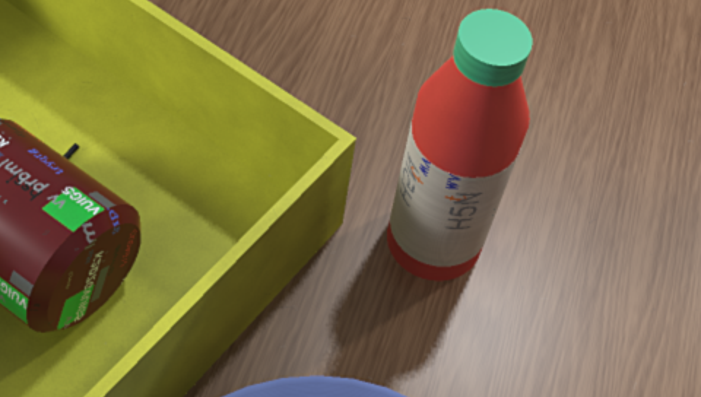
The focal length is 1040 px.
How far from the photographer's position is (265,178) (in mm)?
550

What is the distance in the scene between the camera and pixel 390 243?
53.2 cm

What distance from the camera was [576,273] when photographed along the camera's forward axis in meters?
0.538

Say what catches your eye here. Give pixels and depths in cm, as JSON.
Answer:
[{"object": "bottle", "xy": [462, 148], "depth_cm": 43.6}, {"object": "jar", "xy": [12, 215], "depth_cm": 44.9}]

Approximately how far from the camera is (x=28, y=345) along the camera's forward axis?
1.605 feet

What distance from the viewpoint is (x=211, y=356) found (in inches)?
19.11

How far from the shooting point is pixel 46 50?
58.3cm

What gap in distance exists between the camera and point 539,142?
0.584m
